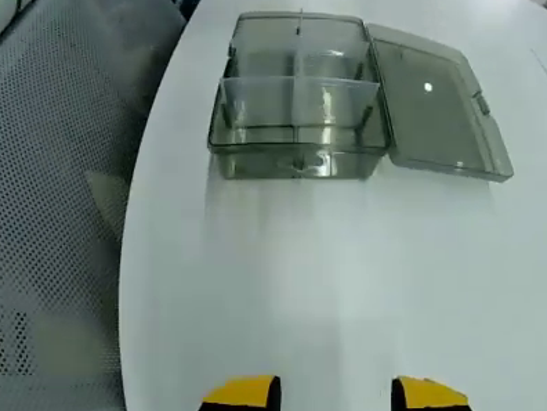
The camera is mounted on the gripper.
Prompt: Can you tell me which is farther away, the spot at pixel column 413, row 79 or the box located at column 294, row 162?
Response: the spot at pixel column 413, row 79

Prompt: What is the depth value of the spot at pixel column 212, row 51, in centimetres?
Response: 27.9 cm

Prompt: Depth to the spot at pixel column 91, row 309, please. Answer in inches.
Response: 6.8 in

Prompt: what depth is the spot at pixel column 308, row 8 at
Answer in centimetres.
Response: 31.3 cm

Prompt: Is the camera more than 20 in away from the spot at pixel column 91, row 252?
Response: no

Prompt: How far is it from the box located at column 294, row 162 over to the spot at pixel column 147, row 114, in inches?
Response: 7.2 in

